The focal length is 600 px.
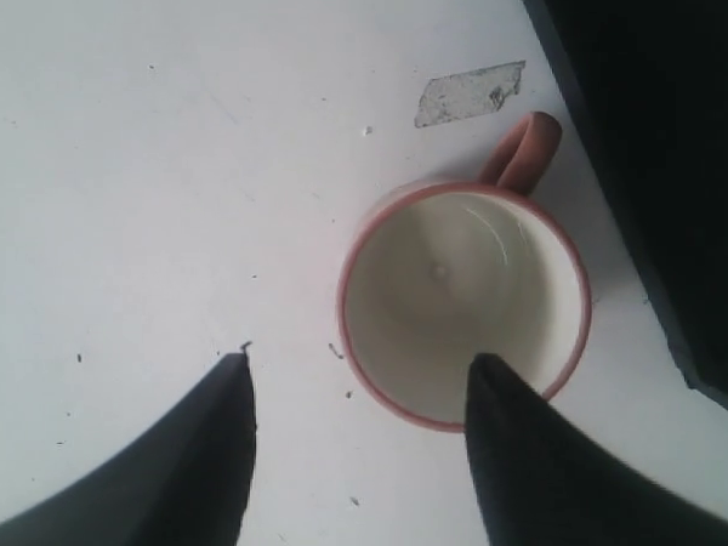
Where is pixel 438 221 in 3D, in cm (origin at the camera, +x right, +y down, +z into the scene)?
(3.5, -2.4, 27.9)

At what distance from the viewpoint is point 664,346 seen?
0.29m

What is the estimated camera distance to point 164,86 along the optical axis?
0.28 m

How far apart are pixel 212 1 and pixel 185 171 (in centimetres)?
8.2

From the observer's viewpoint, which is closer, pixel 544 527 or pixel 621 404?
pixel 544 527

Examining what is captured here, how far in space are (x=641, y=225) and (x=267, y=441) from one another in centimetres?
20.2

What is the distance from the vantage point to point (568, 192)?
11.05 inches

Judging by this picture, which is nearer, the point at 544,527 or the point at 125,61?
the point at 544,527

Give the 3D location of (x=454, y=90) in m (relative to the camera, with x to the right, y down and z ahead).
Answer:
(0.042, -0.085, 0.276)

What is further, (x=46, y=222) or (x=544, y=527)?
(x=46, y=222)

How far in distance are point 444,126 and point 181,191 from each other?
0.13 meters

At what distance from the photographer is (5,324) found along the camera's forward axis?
0.30 m

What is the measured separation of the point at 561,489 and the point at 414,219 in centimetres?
20.9

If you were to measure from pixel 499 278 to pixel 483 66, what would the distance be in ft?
0.33

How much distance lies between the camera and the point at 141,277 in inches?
11.43

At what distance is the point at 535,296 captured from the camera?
245mm

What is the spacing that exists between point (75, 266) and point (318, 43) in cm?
16.0

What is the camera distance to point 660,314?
282 millimetres

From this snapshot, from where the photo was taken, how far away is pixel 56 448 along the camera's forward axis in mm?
302

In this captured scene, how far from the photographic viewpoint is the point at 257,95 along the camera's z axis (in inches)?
11.04

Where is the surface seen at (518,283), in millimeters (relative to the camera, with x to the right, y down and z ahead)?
(69, 4, 267)
